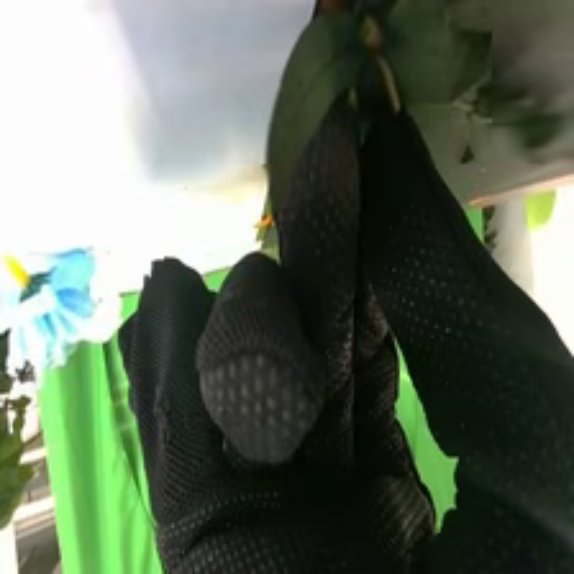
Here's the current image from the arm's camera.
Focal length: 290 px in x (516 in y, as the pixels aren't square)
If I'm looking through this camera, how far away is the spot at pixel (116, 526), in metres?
1.154 m.
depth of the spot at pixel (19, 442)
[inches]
94.1 in.
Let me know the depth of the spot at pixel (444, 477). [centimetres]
124.3 cm.
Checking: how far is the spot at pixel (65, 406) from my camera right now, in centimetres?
113.2 cm.
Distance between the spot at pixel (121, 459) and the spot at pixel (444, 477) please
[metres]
1.351 m.
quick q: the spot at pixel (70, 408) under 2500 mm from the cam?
Yep.
